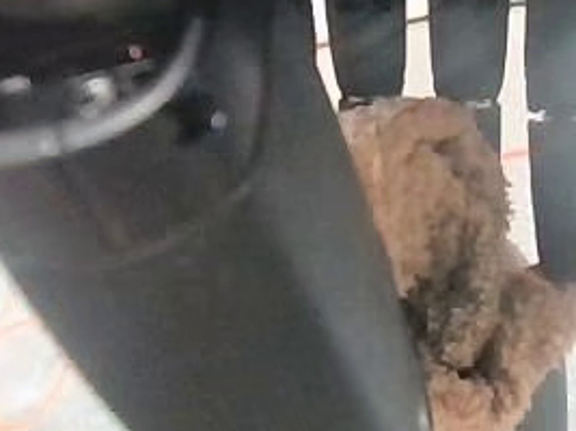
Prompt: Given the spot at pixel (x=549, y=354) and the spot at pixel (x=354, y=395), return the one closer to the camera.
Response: The spot at pixel (x=354, y=395) sits closer.

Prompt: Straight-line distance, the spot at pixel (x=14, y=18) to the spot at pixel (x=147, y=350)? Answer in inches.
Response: It's about 1 in.

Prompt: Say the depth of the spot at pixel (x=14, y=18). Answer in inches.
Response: The camera is 2 in from the spot at pixel (x=14, y=18).

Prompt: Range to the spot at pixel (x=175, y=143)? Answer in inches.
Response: Its depth is about 2 in.

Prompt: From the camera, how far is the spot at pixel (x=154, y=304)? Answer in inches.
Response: Around 2 in.

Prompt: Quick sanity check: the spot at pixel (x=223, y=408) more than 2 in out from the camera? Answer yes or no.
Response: Yes.

